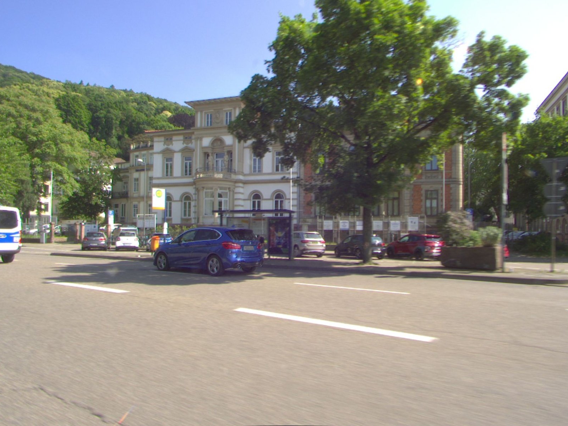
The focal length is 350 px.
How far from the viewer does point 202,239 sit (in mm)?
11689

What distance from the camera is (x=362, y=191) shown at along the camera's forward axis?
14.9 meters

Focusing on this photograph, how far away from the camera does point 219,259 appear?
10.8 meters

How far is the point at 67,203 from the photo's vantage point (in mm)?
60071

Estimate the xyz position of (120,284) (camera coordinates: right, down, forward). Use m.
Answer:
(-4.06, 1.72, 8.67)

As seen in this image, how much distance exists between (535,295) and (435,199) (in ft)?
81.9

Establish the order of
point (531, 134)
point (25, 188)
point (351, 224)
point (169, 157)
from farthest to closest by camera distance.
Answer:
point (25, 188) → point (169, 157) → point (351, 224) → point (531, 134)

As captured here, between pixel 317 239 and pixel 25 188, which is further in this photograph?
pixel 25 188

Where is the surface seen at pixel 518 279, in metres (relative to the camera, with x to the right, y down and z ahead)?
(6.58, 1.79, 9.70)

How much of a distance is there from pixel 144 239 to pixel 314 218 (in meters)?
15.9

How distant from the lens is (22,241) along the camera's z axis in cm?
1490

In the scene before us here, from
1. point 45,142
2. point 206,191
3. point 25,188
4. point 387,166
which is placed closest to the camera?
point 387,166

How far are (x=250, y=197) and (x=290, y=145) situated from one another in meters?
20.2

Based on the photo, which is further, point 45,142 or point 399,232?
point 45,142

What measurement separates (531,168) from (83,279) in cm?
2894

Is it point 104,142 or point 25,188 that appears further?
point 104,142

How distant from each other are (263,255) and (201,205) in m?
25.3

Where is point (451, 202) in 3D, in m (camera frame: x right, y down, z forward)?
(14.95, -0.85, 30.96)

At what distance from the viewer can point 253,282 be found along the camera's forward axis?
9.53 metres

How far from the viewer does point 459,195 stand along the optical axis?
3098 centimetres

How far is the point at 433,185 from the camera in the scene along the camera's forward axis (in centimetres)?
3149

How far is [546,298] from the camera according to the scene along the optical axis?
7516mm

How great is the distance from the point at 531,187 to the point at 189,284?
25334 millimetres
